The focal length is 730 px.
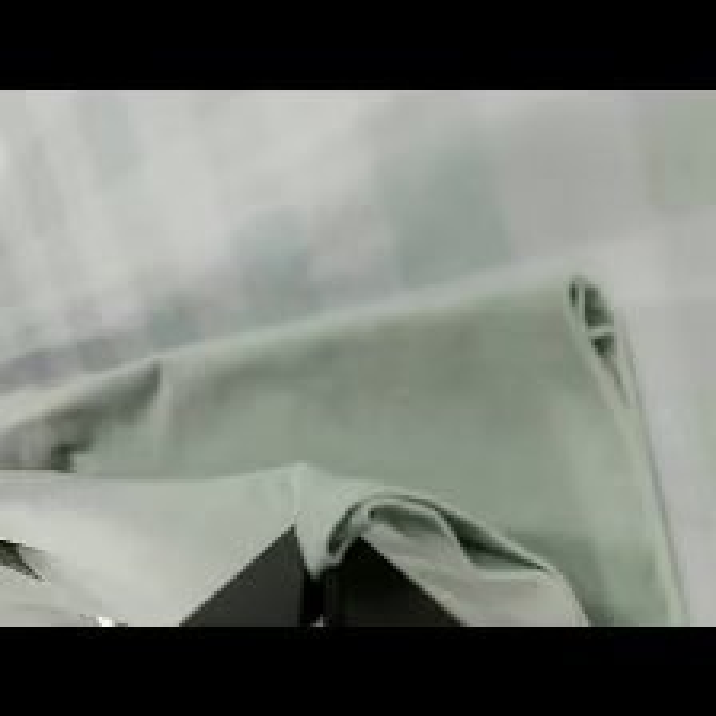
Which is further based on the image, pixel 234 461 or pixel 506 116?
pixel 234 461

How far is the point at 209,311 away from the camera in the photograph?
332mm

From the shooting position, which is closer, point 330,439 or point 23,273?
point 330,439

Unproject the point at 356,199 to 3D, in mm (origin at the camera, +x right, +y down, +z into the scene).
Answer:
(16, -68, 252)

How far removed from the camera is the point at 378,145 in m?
0.238

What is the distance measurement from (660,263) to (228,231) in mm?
175

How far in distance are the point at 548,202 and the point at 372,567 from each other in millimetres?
114

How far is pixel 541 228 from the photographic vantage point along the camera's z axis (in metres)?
0.206

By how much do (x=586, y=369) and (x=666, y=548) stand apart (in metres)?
0.056

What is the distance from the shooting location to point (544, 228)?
0.205m

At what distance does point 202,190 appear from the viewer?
1.014 feet

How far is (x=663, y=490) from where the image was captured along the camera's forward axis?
0.208 metres

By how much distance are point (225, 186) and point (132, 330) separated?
0.384ft

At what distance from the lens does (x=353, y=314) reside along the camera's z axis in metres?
0.270

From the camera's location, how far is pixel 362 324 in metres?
0.266

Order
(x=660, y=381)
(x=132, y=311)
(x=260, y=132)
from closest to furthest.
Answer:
1. (x=660, y=381)
2. (x=260, y=132)
3. (x=132, y=311)

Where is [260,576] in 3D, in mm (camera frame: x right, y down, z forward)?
(-11, 37, 153)

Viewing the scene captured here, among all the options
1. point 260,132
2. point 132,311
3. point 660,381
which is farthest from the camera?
point 132,311

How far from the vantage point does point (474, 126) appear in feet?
0.699

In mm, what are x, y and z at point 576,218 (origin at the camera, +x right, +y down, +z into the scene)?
(72, -48, 198)

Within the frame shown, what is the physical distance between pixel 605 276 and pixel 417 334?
0.069 metres

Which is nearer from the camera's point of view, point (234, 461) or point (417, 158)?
point (417, 158)

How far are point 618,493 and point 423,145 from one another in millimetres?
121
